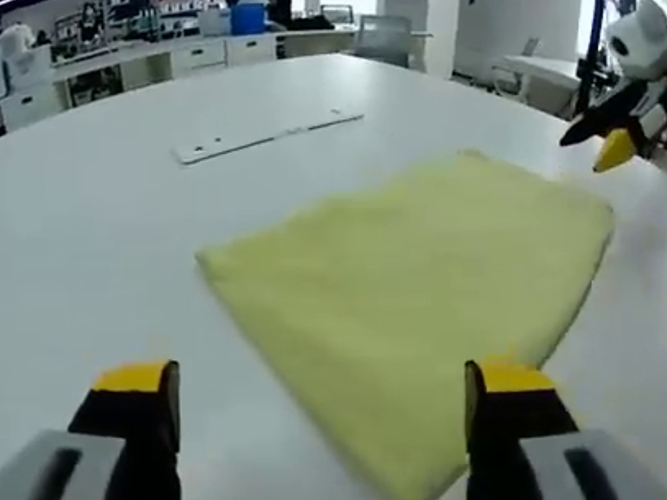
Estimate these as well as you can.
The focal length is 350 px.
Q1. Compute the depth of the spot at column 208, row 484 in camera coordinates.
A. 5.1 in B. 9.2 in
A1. A. 5.1 in

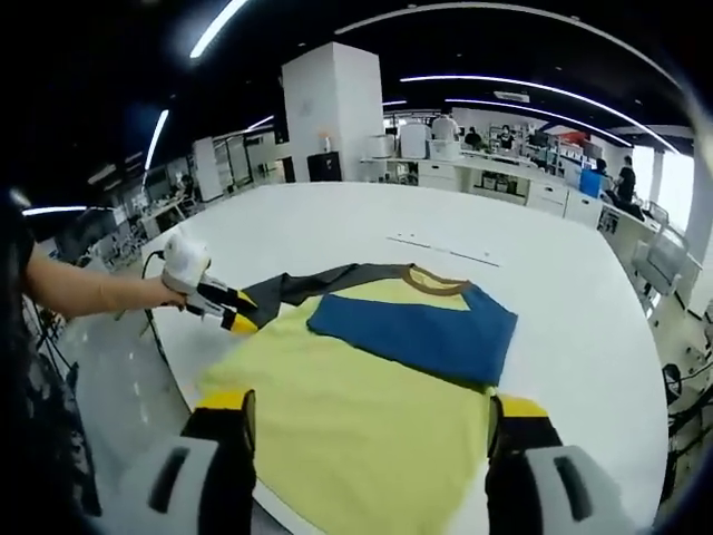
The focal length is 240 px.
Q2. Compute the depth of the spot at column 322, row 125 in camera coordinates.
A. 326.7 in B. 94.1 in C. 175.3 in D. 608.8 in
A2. B. 94.1 in

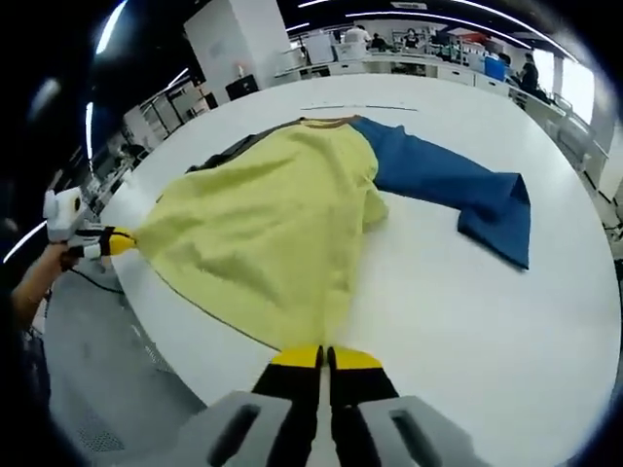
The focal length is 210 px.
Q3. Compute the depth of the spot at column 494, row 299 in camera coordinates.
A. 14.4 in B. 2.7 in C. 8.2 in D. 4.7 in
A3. D. 4.7 in

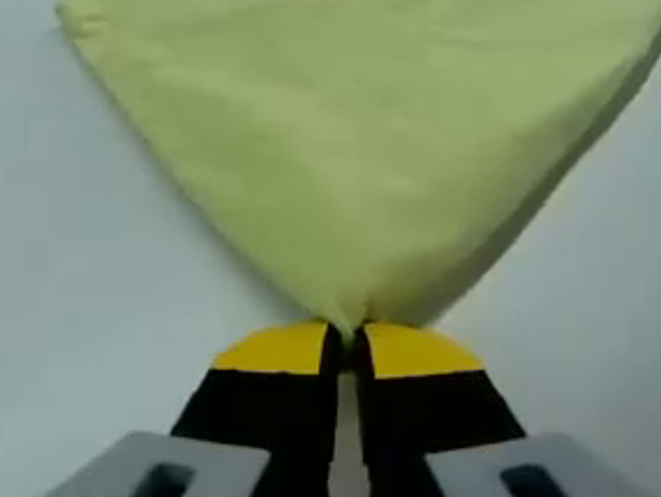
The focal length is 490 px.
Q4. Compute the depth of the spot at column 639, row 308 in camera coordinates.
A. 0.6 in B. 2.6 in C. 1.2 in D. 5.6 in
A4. D. 5.6 in

